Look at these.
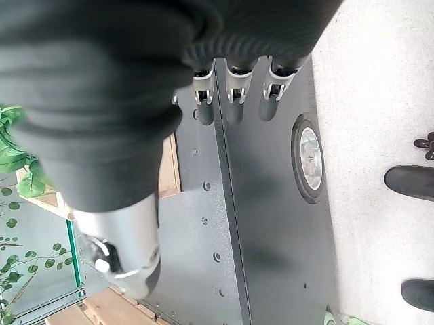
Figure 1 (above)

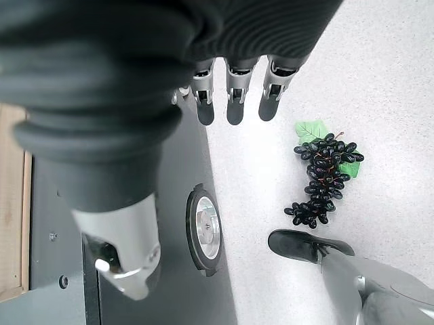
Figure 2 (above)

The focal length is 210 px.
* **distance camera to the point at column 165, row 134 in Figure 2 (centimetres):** 6.4
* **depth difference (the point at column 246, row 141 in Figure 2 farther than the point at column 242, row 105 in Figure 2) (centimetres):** 47.7
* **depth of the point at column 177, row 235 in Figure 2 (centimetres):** 35.9
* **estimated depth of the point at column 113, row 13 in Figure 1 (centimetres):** 4.1
